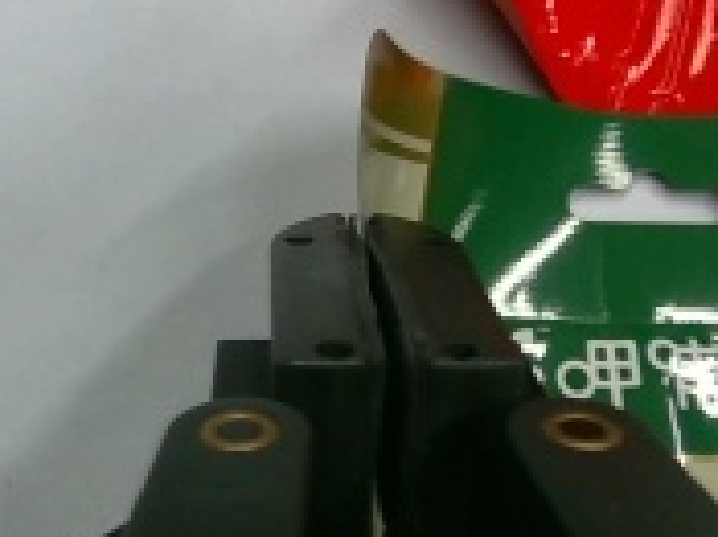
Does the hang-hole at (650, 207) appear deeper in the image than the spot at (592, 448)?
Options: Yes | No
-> Yes
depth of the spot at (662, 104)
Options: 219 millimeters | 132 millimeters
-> 132 millimeters
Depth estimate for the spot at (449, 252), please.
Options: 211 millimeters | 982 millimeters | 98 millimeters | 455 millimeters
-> 98 millimeters
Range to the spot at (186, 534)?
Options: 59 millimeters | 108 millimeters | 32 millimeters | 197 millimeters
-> 59 millimeters
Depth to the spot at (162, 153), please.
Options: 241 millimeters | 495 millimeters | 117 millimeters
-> 117 millimeters
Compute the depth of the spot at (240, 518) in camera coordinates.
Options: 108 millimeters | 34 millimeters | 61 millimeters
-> 61 millimeters
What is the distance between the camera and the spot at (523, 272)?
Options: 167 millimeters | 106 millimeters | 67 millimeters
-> 106 millimeters
